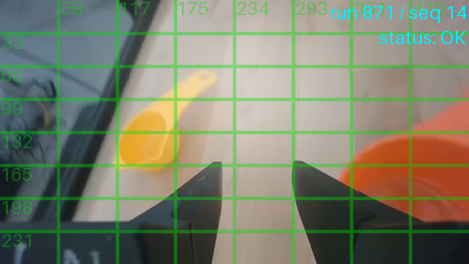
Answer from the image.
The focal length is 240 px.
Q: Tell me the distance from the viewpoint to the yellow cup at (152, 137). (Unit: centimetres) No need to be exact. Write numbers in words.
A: Twenty-six centimetres
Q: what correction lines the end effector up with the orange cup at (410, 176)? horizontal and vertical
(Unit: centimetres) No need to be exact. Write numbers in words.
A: Right by eleven centimetres, down by three centimetres
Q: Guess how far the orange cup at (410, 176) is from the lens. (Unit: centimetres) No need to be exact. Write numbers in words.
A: Sixteen centimetres
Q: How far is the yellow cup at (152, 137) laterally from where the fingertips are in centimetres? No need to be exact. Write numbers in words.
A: Left by ten centimetres
